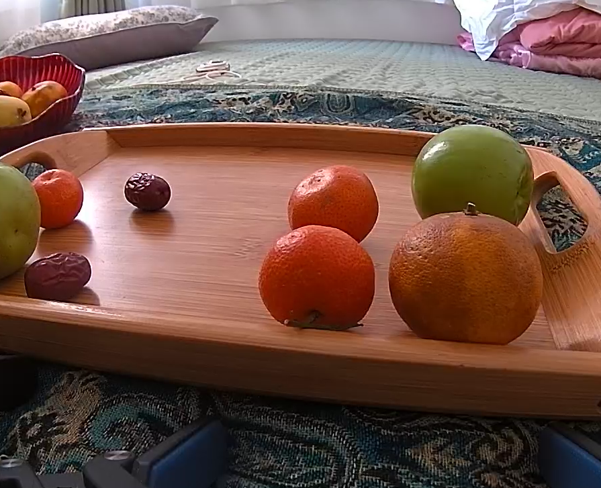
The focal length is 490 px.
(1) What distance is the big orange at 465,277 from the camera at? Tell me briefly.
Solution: Somewhere near 14.1cm.
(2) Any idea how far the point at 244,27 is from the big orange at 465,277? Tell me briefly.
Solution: Roughly 175.3cm.
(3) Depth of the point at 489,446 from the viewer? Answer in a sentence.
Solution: It's roughly 13.5cm from the lens.
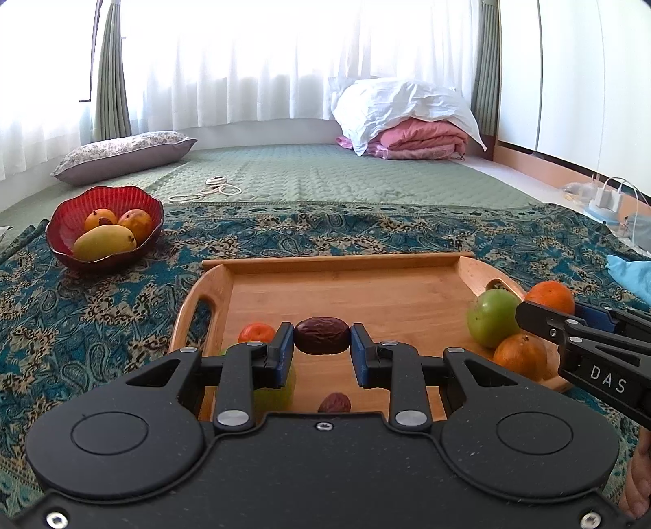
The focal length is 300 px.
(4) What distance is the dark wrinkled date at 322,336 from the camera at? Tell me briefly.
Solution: Somewhere near 14.0cm.
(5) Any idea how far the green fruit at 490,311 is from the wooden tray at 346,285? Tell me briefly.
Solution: Roughly 17.4cm.
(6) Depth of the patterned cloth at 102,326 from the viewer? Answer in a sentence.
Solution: It's roughly 27.5cm from the lens.
